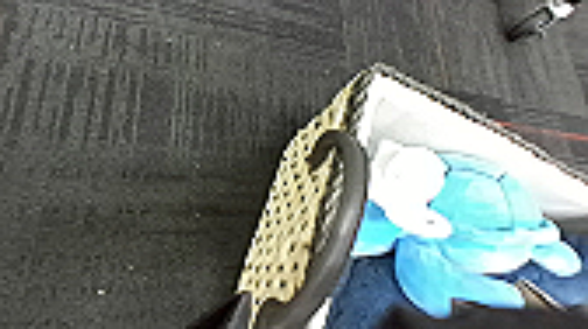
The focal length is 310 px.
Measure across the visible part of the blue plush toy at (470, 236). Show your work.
True size: about 13.1 cm
Edge pixels: (401, 281), (531, 198)
Size in the image = sqrt((531 - 401)^2 + (281 - 198)^2) = 154 px
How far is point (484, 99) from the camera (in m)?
0.575
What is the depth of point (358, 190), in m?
0.155
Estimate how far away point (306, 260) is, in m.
0.200
